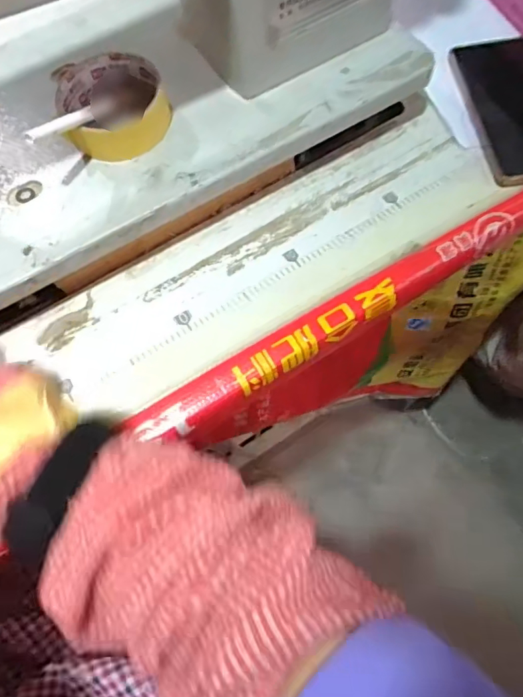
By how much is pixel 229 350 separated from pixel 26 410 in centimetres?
17.5

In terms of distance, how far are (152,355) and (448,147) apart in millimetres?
312

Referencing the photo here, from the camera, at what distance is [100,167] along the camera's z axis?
0.385m

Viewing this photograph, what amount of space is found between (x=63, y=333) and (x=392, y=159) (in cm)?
31.3

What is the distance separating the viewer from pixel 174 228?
0.424 meters

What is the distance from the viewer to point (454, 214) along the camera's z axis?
16.33 inches

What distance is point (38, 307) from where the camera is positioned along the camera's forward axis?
0.399 meters

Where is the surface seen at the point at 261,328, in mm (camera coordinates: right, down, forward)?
(0, -15, 382)

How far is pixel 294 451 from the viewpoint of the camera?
1.185 meters

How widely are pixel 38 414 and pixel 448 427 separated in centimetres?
123.7

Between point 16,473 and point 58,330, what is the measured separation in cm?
20.2

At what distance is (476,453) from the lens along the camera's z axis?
1.239 metres

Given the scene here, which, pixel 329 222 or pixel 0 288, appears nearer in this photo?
pixel 0 288

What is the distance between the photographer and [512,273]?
1.889 feet

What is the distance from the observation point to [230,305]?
39.5 cm

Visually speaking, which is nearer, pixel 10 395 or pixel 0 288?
pixel 10 395

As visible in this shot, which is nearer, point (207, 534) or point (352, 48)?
point (207, 534)

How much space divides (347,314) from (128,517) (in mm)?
236

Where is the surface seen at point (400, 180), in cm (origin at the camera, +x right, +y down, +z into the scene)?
(12.0, -14.4, 43.2)

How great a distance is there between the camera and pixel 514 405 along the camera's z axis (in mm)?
1092

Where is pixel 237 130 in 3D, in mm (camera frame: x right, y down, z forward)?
(-19, -168, 388)

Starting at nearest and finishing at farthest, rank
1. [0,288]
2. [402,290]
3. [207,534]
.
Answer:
1. [207,534]
2. [0,288]
3. [402,290]

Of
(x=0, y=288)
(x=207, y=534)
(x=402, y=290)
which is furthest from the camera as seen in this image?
(x=402, y=290)
